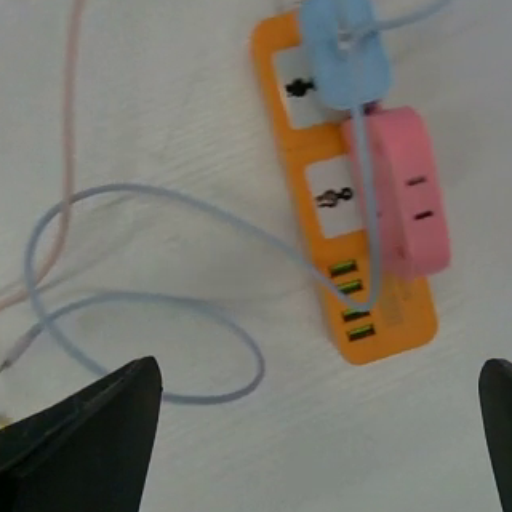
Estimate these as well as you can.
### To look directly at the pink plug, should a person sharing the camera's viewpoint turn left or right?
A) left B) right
B

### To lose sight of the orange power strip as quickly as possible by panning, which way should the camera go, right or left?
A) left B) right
A

